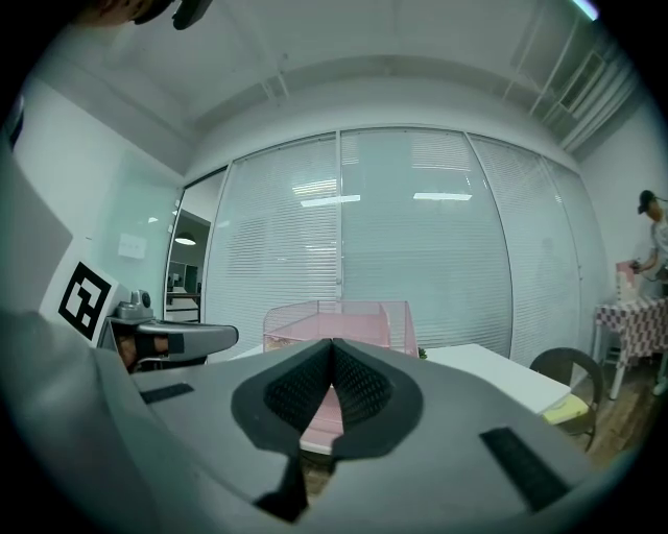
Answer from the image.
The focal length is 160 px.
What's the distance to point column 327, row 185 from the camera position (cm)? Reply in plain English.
In camera coordinates, point column 327, row 185 has a depth of 101.4 cm.
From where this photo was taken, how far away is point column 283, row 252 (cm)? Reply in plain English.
From the lens, point column 283, row 252 is about 97.9 cm away.
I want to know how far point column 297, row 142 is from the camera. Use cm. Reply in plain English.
Looking through the camera, point column 297, row 142 is about 114.4 cm away.
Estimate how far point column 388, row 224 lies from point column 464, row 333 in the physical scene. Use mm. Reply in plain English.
Point column 388, row 224 lies at a distance from point column 464, row 333 of about 764 mm.
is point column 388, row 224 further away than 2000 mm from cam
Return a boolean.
False
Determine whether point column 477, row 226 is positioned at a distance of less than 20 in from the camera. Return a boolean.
False
